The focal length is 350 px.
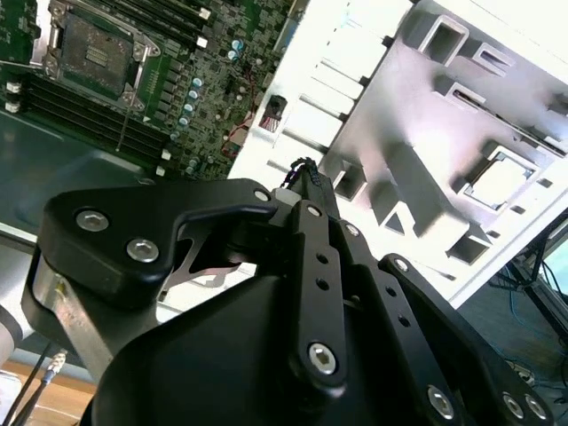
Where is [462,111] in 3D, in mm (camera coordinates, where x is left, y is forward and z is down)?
(-179, 346, -98)

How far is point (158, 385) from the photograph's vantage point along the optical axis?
55mm

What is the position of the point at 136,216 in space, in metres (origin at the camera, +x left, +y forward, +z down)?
(0.035, 0.084, 0.002)

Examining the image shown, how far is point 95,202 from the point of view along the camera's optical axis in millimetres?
83

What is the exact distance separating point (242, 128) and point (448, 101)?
0.20m

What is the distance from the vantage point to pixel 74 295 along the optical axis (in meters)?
0.07

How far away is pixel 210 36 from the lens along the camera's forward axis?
0.981 feet

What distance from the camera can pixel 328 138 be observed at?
1.215 feet

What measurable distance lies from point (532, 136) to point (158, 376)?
0.40 m

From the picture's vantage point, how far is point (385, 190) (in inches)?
15.42

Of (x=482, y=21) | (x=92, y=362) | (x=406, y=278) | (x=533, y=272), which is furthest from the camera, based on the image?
(x=533, y=272)

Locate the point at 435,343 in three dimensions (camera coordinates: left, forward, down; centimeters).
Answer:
(-4.4, 10.1, 3.9)

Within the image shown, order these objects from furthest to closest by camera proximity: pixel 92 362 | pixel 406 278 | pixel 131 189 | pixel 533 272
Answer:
pixel 533 272 > pixel 406 278 > pixel 131 189 > pixel 92 362

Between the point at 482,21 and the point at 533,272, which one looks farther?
the point at 533,272

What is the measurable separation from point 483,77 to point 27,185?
1.355 ft

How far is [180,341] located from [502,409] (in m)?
0.07

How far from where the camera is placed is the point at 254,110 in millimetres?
321

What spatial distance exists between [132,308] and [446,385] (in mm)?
68

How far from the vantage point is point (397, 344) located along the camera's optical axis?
0.254 ft

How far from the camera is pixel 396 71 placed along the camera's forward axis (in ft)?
1.08

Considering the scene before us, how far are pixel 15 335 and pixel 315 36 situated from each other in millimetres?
459

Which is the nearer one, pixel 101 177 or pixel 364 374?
pixel 364 374
